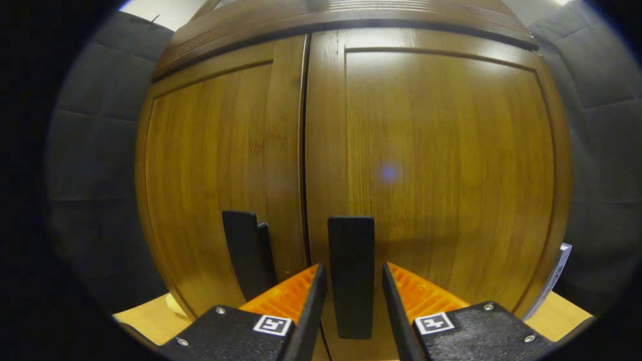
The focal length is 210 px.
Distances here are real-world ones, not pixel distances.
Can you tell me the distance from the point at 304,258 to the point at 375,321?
104 millimetres

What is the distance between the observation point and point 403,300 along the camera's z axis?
0.281ft

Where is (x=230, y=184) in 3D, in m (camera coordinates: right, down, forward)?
(-0.086, 0.005, 0.184)

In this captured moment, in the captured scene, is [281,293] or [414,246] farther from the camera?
[414,246]

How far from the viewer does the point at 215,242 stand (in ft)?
0.621

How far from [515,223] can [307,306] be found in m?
0.198

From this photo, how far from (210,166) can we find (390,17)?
0.252 meters

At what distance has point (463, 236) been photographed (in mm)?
144

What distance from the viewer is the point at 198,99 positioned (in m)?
0.185

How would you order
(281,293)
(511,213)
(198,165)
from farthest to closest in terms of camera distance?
(198,165), (511,213), (281,293)

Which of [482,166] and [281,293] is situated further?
[482,166]

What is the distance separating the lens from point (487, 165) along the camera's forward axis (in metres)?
0.137

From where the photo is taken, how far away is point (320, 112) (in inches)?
6.51

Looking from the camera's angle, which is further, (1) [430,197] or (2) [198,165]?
(2) [198,165]

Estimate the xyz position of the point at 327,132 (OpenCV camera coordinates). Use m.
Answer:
(0.005, -0.044, 0.165)

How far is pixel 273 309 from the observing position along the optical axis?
0.087m

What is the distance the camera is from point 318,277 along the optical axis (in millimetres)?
124

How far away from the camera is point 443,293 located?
0.268 feet

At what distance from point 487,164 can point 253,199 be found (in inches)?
8.29

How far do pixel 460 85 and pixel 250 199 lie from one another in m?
0.224

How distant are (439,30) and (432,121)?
12.9cm

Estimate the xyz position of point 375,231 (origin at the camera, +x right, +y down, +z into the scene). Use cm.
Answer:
(4.4, 4.8, 16.1)

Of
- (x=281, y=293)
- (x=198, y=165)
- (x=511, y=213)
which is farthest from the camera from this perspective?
(x=198, y=165)
